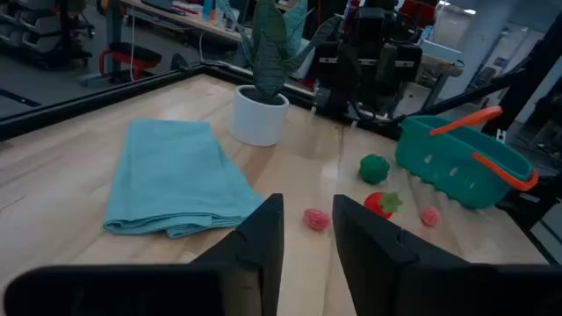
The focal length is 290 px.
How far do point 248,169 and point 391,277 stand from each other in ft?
1.169

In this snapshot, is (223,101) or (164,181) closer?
(164,181)

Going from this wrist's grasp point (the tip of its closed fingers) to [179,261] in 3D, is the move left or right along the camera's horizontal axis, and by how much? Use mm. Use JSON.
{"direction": "left", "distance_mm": 102}

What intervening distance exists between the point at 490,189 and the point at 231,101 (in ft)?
1.699

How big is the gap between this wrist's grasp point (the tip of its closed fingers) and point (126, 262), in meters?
0.200

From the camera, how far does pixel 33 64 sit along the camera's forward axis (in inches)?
103.30

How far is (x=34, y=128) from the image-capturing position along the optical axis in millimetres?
351

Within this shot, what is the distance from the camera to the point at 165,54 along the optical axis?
3538mm

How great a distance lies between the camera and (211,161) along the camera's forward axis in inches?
14.93

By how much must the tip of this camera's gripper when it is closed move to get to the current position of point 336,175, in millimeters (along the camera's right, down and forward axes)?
(79, 5, 364)

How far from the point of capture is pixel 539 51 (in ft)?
1.902

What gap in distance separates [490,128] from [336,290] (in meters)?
0.623

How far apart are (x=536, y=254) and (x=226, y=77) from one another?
0.735 metres

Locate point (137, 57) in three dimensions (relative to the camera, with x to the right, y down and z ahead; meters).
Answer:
(-1.371, -0.973, 2.653)

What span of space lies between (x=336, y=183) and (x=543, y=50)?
532 mm

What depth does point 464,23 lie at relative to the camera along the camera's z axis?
407.4 centimetres

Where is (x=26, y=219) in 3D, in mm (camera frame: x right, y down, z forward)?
(-222, 50, 244)

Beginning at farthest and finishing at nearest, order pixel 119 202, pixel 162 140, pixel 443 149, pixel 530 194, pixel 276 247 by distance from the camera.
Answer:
1. pixel 530 194
2. pixel 443 149
3. pixel 162 140
4. pixel 119 202
5. pixel 276 247

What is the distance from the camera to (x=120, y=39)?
2.851 m

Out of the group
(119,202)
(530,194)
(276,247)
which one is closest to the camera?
(276,247)

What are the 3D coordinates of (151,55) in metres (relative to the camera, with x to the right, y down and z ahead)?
(-1.288, -1.029, 2.762)

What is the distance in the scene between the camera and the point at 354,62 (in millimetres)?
487

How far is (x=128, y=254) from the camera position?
0.793 ft

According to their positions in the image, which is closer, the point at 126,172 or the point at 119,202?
the point at 119,202

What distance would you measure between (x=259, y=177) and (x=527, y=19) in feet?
17.598

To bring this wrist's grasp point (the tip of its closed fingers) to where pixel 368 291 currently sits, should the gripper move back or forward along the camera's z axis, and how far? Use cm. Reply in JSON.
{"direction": "back", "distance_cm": 3.4}

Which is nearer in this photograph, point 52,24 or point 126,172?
point 126,172
